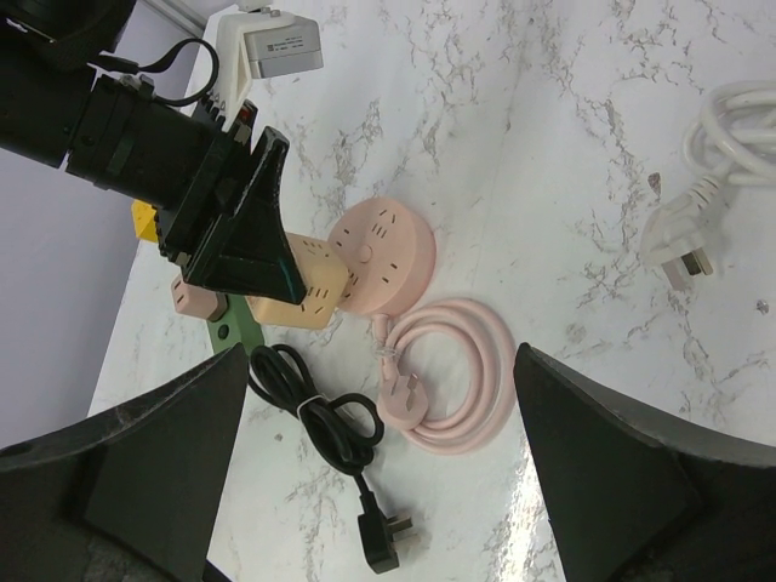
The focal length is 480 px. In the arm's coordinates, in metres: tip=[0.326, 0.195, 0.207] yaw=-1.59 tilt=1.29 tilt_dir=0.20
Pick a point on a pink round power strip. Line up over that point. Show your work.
Pink round power strip: pixel (386, 245)
Where the gripper would land: (568, 409)
Gap right in the image: about -0.116 m
Gap up in the image: about 0.134 m
Image right, in the arm's axes = (cos(yaw), sin(yaw)) = (cos(-1.59), sin(-1.59)) = (-0.019, -1.000)
Image up, in the arm's axes = (-sin(yaw), cos(yaw)) = (1.000, -0.019)
Move = gap right * image right + gap up * image up = -0.116 * (-0.019, -1.000) + 0.134 * (1.000, -0.019) = (0.136, 0.113) m
New position = tip + move = (0.326, 0.195) + (0.136, 0.113) = (0.462, 0.308) m
Length of the move = sqrt(0.136^2 + 0.113^2) = 0.177 m
Lined up already (within 0.02 m)? 0.177 >= 0.02, so no
